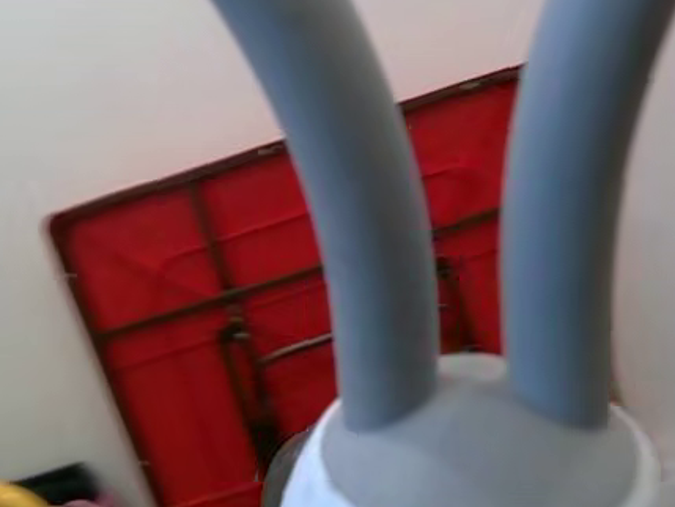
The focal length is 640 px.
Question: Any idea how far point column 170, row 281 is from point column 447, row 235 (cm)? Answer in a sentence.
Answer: The distance of point column 170, row 281 from point column 447, row 235 is about 48.1 centimeters.

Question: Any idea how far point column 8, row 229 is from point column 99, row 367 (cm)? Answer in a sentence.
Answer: The distance of point column 8, row 229 from point column 99, row 367 is about 29.8 centimeters.

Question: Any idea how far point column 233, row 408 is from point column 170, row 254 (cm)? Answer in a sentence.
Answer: The distance of point column 233, row 408 from point column 170, row 254 is about 29.5 centimeters.

